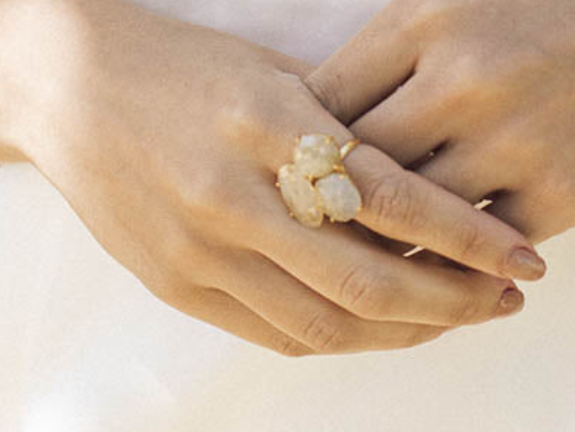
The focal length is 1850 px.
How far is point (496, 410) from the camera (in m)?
0.621
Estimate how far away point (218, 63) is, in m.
0.578
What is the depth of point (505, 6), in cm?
56.5
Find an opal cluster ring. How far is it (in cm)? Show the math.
Position in the image: (319, 180)
Edges: (313, 133), (319, 226)
Span in the image = sqrt((319 - 313)^2 + (226 - 133)^2) = 93 px
Actual span ≈ 2.7 cm
Depth = focal length * actual span / span in the image = 1850 * 2.7 / 93 = 53.7 cm
